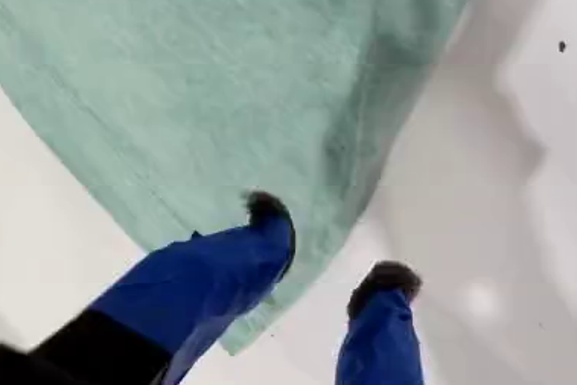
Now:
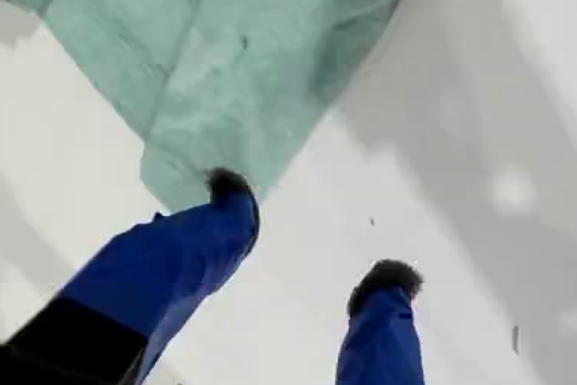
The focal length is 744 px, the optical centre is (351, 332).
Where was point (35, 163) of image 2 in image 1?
out of view
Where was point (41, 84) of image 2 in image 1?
out of view
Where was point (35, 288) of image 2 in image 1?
out of view
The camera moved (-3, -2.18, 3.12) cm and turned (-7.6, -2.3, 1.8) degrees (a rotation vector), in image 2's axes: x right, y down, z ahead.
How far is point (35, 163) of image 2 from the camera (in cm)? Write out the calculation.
In image 1: out of view, so can't triangulate
Depth ≈ 30.7 cm
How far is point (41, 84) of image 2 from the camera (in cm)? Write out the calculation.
In image 1: out of view, so can't triangulate
Depth ≈ 28.6 cm
